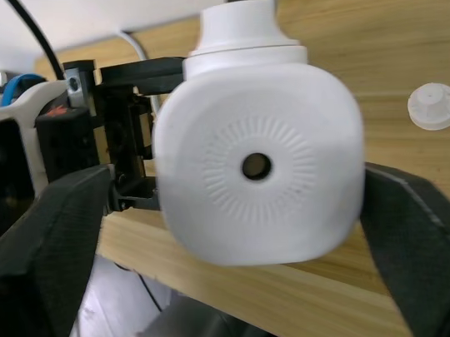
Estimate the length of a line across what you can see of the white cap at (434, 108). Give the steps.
Actual size ≈ 3.2 cm
Endpoints: (434, 82), (434, 130)
Size in the image = 130 - 82 = 48 px
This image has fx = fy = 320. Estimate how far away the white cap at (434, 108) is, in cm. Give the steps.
Depth = focal length × actual size / size in the image = 320 × 3.2 / 48 = 21.3 cm
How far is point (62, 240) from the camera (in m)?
0.07
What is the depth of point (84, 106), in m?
0.14
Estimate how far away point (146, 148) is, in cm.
18.2
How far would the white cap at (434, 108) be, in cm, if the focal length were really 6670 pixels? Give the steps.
Depth = focal length × actual size / size in the image = 6670 × 3.2 / 48 = 444.7 cm
